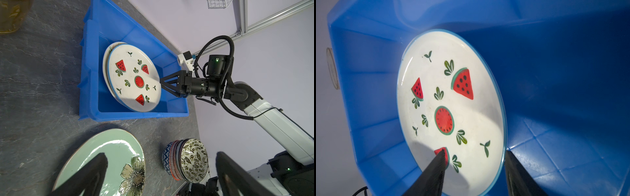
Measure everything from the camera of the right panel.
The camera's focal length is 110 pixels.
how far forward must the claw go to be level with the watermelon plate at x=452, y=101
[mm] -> Looks like 63 mm.
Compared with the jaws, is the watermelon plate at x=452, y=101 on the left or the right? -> Left.
